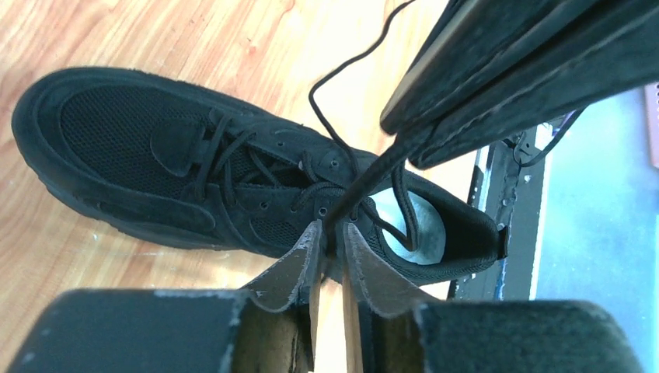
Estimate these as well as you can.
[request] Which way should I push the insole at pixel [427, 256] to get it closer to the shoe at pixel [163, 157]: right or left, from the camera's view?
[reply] left
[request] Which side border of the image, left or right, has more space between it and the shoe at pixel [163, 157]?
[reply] right
